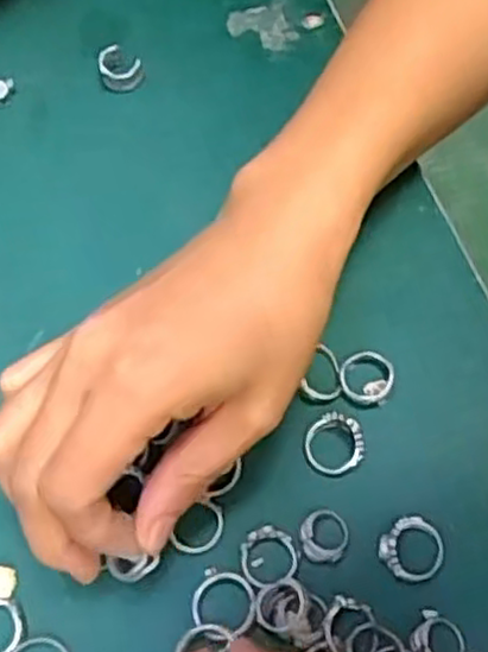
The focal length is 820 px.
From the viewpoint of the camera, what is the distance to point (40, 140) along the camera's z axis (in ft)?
1.258

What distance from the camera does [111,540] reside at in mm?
254

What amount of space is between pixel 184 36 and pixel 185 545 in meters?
0.243

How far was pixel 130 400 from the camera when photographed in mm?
232

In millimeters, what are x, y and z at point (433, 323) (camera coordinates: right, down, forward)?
(78, -1, 328)

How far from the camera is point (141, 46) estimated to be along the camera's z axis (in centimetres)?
39.8

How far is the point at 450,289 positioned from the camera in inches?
13.24

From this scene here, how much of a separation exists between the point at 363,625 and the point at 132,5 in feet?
1.002

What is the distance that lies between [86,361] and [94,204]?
0.145 metres

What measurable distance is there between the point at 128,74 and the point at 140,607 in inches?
9.15

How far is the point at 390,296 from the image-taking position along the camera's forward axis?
1.098 feet

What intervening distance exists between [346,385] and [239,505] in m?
0.060

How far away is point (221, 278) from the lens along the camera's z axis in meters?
0.252

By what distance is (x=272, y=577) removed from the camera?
290 millimetres

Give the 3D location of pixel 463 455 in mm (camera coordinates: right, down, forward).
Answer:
(83, 49, 303)

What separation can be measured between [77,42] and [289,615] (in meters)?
0.278

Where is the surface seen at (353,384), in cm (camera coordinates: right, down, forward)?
(4.3, 2.3, 31.8)

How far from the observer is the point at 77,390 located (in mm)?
240
